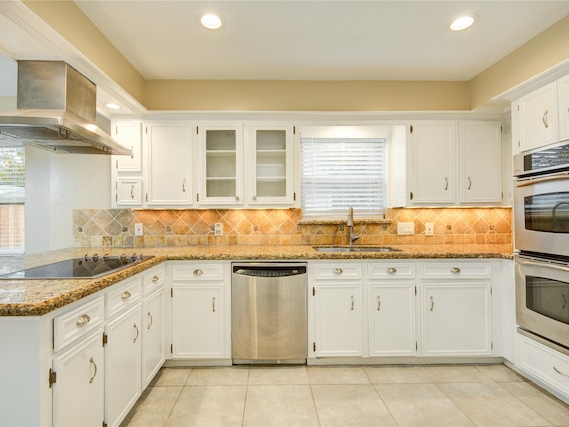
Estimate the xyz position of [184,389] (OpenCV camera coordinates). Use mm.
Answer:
(-747, 1310, 2175)

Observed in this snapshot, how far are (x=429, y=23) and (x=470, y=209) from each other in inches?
74.6

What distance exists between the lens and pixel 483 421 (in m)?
1.90

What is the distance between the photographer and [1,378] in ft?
3.57

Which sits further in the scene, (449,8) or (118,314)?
(449,8)

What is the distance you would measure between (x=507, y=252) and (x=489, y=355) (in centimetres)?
88

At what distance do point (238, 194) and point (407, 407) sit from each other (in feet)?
6.90

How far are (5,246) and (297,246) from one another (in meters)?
3.08

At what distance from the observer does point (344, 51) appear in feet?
8.09

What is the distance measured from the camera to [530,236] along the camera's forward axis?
7.38ft

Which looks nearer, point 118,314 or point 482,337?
point 118,314

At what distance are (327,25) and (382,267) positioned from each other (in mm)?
1915

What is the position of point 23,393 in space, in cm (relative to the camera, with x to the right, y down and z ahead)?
(-99, 69, 109)

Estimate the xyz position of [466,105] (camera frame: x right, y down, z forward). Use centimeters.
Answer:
(182, -108, 304)

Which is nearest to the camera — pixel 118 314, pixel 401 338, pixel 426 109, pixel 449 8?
pixel 118 314

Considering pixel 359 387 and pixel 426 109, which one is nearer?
pixel 359 387

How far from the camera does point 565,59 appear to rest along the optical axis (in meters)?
2.01

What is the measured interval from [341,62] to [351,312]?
2.18 m

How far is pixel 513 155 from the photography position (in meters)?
2.43

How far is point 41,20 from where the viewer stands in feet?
4.71

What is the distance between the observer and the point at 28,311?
3.47 feet

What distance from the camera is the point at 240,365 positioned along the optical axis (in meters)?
2.52

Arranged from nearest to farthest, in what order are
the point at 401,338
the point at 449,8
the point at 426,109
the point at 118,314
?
the point at 118,314 → the point at 449,8 → the point at 401,338 → the point at 426,109
